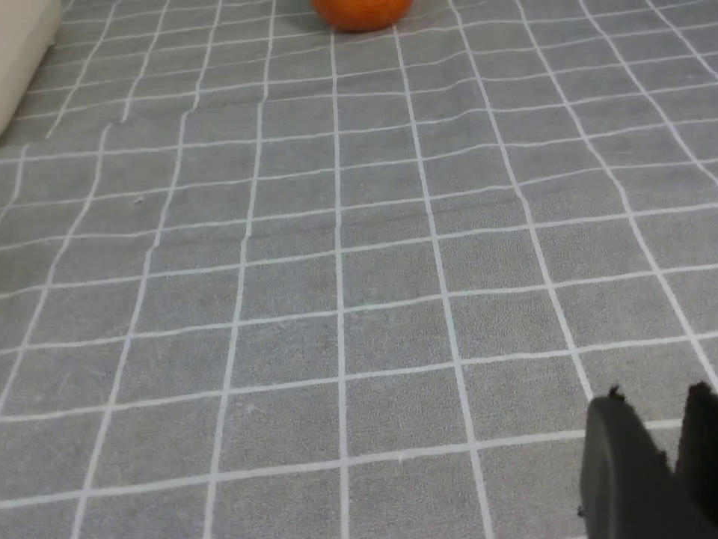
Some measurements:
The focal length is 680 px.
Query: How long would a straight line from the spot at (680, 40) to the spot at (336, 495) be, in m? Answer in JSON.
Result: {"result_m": 0.40}
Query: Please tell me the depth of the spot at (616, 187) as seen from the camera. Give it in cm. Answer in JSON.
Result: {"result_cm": 36}
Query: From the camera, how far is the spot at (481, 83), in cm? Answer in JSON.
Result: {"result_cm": 46}
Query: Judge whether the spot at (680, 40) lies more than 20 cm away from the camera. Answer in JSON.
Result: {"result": true}
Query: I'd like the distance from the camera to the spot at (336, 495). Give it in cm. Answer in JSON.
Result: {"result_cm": 25}
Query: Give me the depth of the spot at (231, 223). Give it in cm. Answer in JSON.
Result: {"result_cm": 38}
